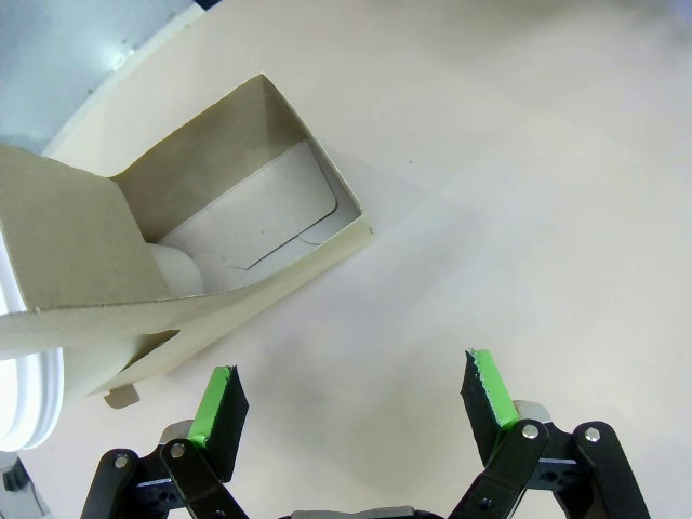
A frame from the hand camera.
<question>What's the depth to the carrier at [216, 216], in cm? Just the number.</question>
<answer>25.8</answer>
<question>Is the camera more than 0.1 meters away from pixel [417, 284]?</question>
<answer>yes</answer>
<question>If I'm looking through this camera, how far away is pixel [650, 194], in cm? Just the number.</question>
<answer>22.3</answer>
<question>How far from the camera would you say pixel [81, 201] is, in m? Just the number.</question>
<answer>0.131</answer>
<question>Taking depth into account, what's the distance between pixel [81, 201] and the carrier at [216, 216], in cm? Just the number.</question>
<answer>12.9</answer>
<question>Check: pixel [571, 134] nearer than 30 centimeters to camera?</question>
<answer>yes</answer>
